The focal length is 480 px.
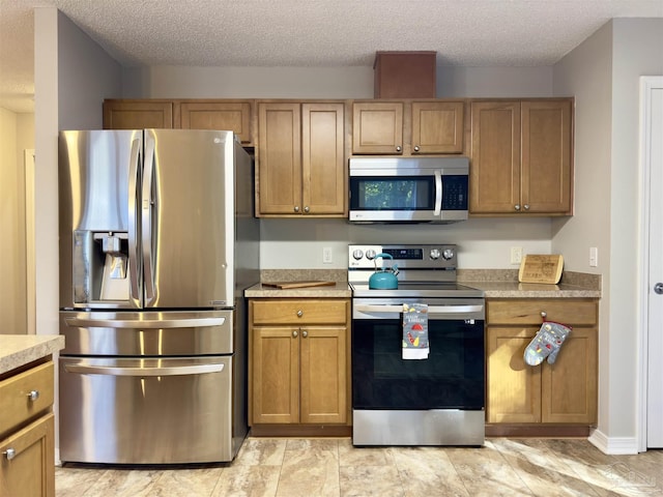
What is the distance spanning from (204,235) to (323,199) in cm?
91

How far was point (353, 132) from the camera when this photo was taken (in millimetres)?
3047

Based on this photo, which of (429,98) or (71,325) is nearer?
(71,325)

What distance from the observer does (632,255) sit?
262 cm

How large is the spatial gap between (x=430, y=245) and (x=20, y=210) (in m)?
3.70

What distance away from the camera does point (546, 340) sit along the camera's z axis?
2.71 m

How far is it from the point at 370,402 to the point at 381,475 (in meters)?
0.43

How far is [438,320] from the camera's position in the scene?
8.89 feet

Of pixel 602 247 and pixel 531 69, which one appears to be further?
pixel 531 69

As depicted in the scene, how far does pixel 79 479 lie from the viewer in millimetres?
2371

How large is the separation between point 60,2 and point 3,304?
9.56 feet

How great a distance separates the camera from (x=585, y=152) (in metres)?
2.90

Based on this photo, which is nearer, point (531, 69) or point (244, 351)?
point (244, 351)

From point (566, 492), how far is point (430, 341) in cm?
94

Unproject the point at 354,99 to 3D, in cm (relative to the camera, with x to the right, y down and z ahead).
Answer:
(15, -94, 305)

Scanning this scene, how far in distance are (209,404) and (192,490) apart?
1.31ft

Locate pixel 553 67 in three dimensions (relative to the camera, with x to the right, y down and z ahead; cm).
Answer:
(156, -127, 339)

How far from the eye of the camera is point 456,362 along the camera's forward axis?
107 inches

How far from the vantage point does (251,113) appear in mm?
3064

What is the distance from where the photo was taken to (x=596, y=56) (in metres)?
2.80

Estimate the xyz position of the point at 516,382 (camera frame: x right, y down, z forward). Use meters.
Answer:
(1.07, 0.78, 2.79)
